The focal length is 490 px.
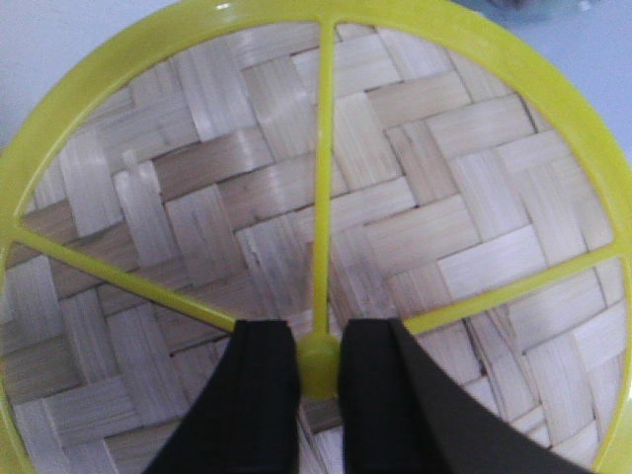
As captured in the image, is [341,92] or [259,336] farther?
[341,92]

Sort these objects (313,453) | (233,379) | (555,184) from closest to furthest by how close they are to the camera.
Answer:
(233,379) → (313,453) → (555,184)

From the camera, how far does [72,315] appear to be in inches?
5.03

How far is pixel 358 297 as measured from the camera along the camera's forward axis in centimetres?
13.0

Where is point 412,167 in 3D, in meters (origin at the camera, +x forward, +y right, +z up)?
(0.140, 0.029, 0.017)

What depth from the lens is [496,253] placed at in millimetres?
138

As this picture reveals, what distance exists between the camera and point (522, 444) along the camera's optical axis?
0.069 metres

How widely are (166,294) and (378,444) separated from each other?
2.77 inches

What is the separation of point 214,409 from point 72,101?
100 millimetres

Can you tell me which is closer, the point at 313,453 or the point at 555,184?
the point at 313,453

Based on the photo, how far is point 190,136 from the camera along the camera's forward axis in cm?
13.5

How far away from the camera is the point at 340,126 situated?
0.455 ft

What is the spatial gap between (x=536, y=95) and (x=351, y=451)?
0.123 m

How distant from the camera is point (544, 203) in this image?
14.6cm

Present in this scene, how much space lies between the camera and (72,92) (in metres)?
0.138

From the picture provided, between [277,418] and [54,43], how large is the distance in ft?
1.086

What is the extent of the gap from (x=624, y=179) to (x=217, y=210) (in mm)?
124

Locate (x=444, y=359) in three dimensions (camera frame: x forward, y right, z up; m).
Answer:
(0.131, 0.035, -0.036)

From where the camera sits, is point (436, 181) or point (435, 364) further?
point (436, 181)

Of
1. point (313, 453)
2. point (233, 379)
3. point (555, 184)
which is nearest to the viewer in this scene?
point (233, 379)

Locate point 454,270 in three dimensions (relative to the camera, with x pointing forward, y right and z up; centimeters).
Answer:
(13.5, 3.9, -1.2)

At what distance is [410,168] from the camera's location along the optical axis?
14.0 centimetres

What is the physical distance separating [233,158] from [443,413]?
86mm
